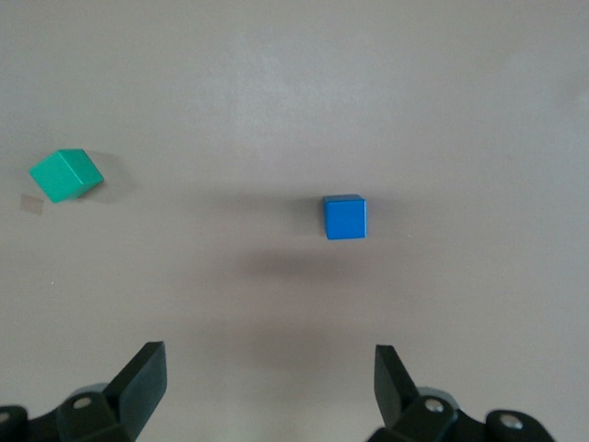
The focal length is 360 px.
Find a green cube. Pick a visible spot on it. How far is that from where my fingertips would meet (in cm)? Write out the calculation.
Where the fingertips would meet: at (273, 352), depth ~ 16.4 cm
Green cube: at (65, 174), depth ~ 42.9 cm
Ahead = object depth - fingertip depth = 42.9 - 16.4 = 26.5 cm
Right of the fingertips ~ -27.0 cm
Down from the fingertips ~ -11.8 cm
Total distance = sqrt(ahead**2 + right**2 + down**2) = sqrt(26.5**2 + (-27.0)**2 + (-11.8)**2) = 39.6 cm
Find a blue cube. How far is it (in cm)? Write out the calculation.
Position in the image: (345, 217)
Edge pixels: (323, 218), (367, 216)
Apparent size = sqrt((367 - 323)**2 + (218 - 216)**2) = 44 px
Physical size ~ 5.4 cm
Distance from the camera = focal length * physical size / apparent size = 360 * 5.4 / 44 = 44.2 cm
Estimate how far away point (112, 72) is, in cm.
44.9
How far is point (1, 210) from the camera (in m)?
0.49
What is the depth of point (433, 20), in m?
0.44
